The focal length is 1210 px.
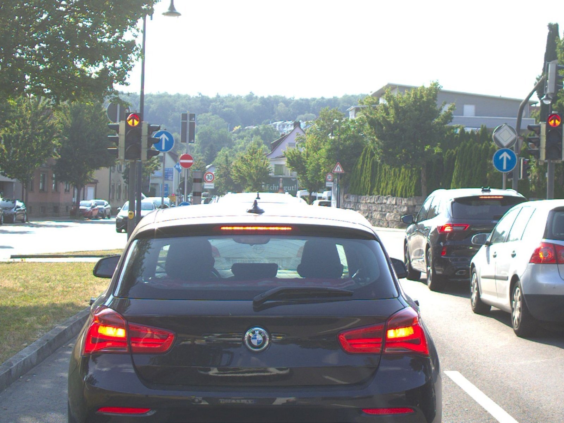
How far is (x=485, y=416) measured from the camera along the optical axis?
8363mm

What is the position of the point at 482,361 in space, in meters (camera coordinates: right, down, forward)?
(1.84, 1.37, 11.15)

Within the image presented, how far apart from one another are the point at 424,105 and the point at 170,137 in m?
31.2

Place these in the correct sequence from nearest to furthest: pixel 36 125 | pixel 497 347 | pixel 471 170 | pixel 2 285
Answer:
pixel 497 347 → pixel 2 285 → pixel 471 170 → pixel 36 125

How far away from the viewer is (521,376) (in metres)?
10.2

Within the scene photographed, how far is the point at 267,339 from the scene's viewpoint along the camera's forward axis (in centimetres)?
495

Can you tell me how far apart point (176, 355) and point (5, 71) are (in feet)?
37.7

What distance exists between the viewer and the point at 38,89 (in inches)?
695

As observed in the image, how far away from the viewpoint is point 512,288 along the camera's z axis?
1371 cm

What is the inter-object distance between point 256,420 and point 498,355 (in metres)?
6.78

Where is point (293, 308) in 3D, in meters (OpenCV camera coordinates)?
(0.05, 0.42, 5.18)

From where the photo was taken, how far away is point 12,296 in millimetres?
16331

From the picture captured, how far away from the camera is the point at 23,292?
1699 centimetres

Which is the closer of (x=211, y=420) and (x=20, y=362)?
(x=211, y=420)

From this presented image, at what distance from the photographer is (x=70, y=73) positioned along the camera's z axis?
672 inches

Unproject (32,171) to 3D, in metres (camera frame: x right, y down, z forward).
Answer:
(-15.95, -2.52, 77.08)

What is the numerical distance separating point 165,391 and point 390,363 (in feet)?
3.17

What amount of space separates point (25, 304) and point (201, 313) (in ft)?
33.9

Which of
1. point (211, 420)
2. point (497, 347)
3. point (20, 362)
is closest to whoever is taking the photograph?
point (211, 420)

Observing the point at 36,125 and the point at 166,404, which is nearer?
the point at 166,404

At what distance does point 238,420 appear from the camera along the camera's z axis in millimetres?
5116

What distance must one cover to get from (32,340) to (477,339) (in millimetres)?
4638

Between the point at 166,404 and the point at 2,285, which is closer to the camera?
the point at 166,404
